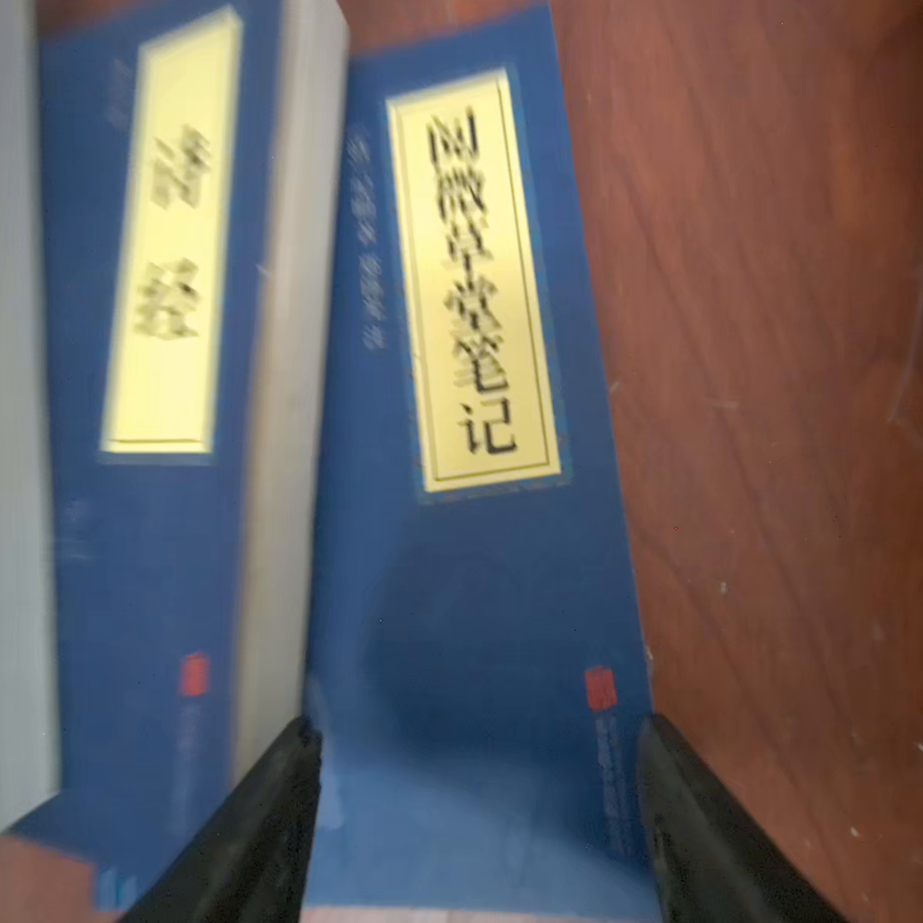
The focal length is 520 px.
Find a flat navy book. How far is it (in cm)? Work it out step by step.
Position in the image: (471, 561)
Opposite edges: (321, 462), (617, 462)
Span in pixels = 617 - 321 = 296 px
Actual span ≈ 6.6 cm
Distance from the camera = focal length × actual span / span in pixels = 520 × 6.6 / 296 = 11.6 cm
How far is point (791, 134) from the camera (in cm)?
11.5
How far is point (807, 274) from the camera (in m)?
0.11
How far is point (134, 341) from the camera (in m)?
0.12
